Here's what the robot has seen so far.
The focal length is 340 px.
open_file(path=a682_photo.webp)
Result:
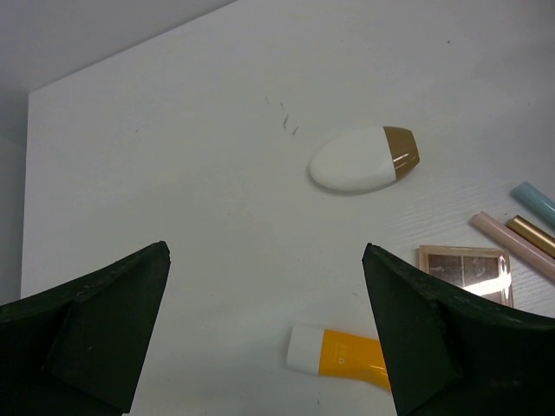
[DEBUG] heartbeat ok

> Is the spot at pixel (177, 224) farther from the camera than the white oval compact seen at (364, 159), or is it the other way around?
The spot at pixel (177, 224)
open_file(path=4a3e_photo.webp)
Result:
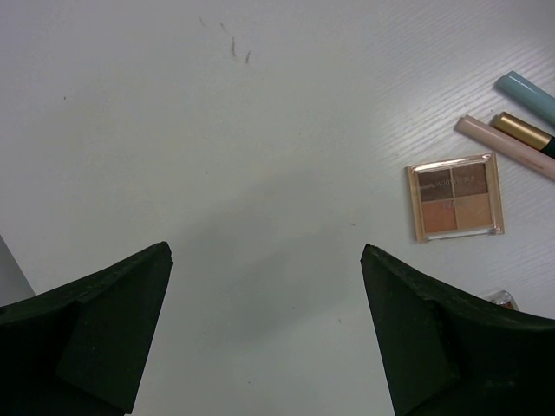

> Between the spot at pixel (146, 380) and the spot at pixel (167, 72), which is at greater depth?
The spot at pixel (146, 380)
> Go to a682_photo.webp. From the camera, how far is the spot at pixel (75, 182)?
About 0.423 m
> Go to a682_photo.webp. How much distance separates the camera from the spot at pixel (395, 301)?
About 0.110 m
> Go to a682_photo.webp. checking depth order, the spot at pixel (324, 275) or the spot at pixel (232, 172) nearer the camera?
The spot at pixel (324, 275)
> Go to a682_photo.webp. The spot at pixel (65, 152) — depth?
About 0.445 m
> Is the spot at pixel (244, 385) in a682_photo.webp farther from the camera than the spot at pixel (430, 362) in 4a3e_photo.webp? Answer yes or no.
Yes
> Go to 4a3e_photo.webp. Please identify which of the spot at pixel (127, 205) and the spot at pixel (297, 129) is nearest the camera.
The spot at pixel (297, 129)
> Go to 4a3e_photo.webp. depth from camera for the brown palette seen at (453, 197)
About 0.282 m
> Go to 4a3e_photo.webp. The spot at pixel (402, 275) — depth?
About 0.104 m
